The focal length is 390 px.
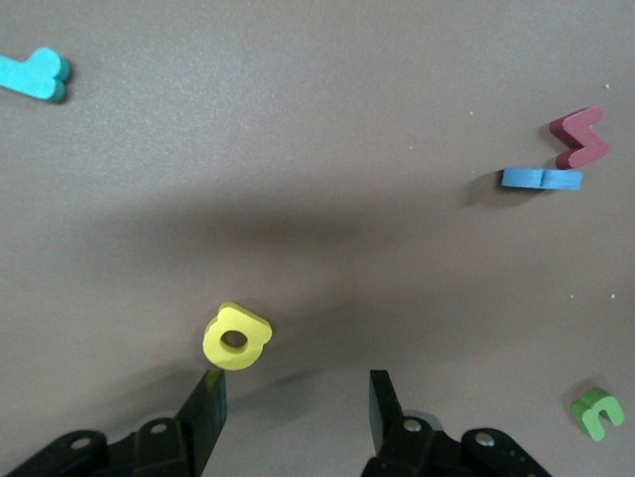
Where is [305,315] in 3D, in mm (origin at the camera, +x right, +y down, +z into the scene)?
(-7, 32, 171)

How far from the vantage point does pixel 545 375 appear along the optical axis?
0.208 metres

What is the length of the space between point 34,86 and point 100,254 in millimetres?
61

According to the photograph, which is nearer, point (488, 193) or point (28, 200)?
point (28, 200)

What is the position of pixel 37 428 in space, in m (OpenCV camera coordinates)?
(-0.116, 0.076, 0.156)

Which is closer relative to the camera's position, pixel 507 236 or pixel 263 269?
pixel 263 269

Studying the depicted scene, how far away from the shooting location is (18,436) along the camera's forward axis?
155 mm

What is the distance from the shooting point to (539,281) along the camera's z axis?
7.68 inches

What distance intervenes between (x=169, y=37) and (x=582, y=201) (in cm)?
20.2

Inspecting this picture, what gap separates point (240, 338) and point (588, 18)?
212 mm

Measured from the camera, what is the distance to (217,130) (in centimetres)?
14.9

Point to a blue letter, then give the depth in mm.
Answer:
(540, 179), 159 mm

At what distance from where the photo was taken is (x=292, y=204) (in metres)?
0.160

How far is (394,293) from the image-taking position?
0.586 feet

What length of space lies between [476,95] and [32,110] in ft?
0.574

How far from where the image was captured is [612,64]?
0.180 metres

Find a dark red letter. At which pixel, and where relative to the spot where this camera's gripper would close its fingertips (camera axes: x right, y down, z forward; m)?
[580,137], offset (0.131, -0.111, 0.012)

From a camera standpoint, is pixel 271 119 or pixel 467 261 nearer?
pixel 271 119

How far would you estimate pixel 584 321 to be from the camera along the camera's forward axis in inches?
8.15
